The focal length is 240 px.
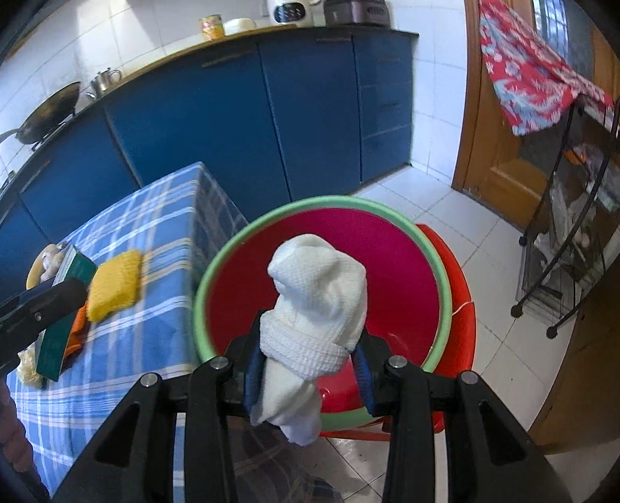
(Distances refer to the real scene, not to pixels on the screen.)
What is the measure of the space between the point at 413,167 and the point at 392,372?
142.5cm

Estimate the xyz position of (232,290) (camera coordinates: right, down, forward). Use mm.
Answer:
(-87, 44, 261)

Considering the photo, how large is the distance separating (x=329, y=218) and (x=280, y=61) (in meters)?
0.627

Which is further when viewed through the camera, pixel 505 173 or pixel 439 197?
pixel 439 197

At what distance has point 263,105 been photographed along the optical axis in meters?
0.653

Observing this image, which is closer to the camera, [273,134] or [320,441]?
[320,441]

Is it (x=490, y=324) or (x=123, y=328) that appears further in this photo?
(x=490, y=324)

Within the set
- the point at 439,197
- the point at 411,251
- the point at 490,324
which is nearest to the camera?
the point at 411,251

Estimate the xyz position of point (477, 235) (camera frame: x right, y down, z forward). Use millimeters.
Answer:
(730, -74, 877)

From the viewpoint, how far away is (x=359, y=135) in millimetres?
947

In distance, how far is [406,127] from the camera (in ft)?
3.511

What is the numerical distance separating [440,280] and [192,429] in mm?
227

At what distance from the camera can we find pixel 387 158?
44.59 inches

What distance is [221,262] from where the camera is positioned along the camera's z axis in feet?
0.809

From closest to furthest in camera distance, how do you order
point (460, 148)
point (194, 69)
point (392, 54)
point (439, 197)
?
point (194, 69) → point (392, 54) → point (460, 148) → point (439, 197)

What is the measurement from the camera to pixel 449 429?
2.07 inches

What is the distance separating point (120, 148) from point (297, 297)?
708 mm

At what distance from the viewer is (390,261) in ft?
0.956

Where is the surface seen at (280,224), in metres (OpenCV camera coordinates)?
(-0.036, -0.034, 0.294)

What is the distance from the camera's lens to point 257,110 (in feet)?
2.142

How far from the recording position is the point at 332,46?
0.619 meters

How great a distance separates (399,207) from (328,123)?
0.496m

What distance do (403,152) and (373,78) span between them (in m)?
0.493
